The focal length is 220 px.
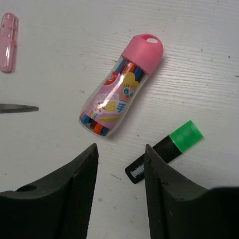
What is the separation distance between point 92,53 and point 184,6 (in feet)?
0.437

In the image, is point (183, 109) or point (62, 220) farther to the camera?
point (183, 109)

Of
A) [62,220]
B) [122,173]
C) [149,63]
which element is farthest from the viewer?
[122,173]

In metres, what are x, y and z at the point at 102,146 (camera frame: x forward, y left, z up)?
(0.298, 0.022, -0.037)

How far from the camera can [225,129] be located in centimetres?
25.5

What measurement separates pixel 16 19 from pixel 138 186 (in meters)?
0.304

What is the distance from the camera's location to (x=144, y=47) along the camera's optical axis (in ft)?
0.801

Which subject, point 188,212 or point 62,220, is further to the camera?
point 62,220

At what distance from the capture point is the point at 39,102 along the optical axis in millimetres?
326

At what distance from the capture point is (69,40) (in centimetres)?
31.4

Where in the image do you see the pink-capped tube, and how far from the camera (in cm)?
[119,97], 25.1 cm

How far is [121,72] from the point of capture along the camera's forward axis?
251mm

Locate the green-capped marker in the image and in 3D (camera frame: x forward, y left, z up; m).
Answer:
(171, 146), at (0.258, -0.062, -0.033)

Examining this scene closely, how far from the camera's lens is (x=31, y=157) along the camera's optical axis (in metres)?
0.329

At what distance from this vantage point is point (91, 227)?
0.302 metres

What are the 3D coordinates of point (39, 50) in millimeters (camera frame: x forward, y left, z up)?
(327, 117, 100)

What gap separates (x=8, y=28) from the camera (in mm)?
332

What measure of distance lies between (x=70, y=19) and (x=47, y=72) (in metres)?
0.081

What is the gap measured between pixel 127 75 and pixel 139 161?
10.6cm
